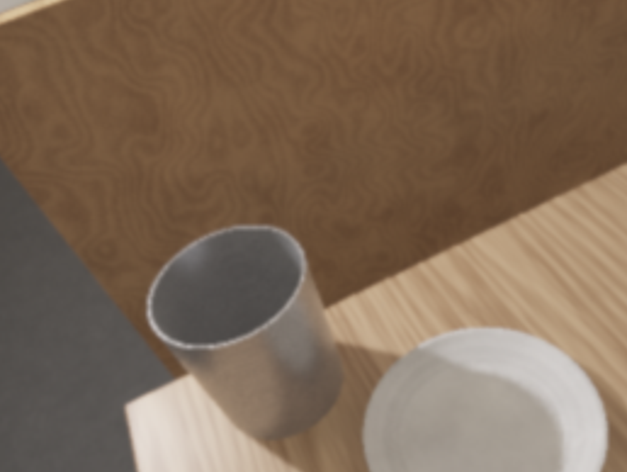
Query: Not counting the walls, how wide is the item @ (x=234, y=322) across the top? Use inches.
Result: 4.2
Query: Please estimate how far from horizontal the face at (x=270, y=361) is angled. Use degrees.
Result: 89
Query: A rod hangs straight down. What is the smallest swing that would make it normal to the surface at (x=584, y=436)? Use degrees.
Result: 27
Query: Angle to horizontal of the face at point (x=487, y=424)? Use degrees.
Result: 0
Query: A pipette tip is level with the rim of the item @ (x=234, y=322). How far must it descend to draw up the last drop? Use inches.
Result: 4.6
